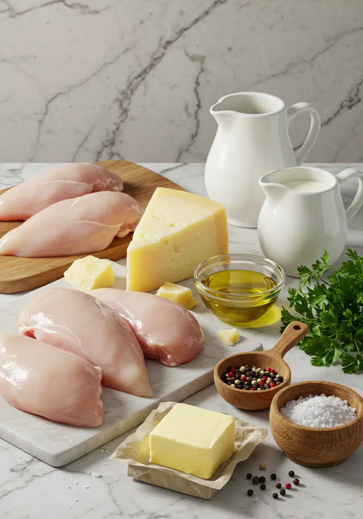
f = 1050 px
> What would a ruler say the butter wrapper at pixel [177, 478] is, lengthwise?
Around 146 mm long.
> What's the end-to-end length of the white ceramic pitcher at pixel [251, 150]?
Maybe 181 mm.
> Estimate depth: the white ceramic pitcher at pixel [251, 150].
About 1404 mm from the camera.
